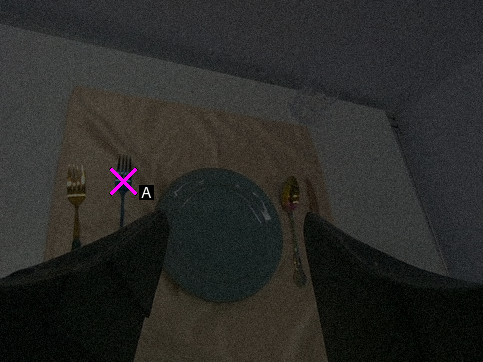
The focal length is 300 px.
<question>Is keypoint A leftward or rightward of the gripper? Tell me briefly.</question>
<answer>That's left.</answer>
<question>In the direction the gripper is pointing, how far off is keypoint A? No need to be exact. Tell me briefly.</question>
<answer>Approx. 21 centimetres.</answer>
